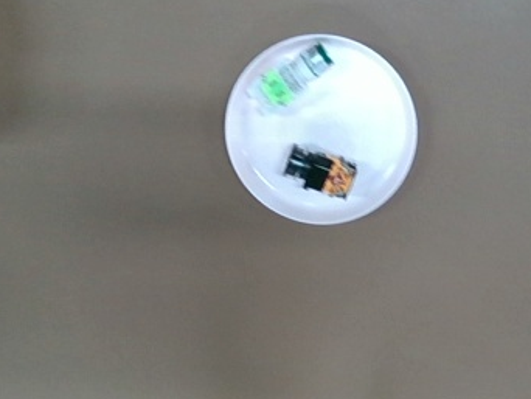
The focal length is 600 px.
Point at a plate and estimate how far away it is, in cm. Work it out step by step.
Position in the image: (354, 112)
Endpoints: (225, 129), (416, 129)
Apparent size = 416 − 225 = 191 px
Physical size ≈ 18.6 cm
Distance from the camera = focal length × physical size ÷ apparent size = 600 × 18.6 ÷ 191 = 58.4 cm
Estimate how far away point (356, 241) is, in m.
0.631
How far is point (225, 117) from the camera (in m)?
0.602
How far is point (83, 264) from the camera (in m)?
0.664
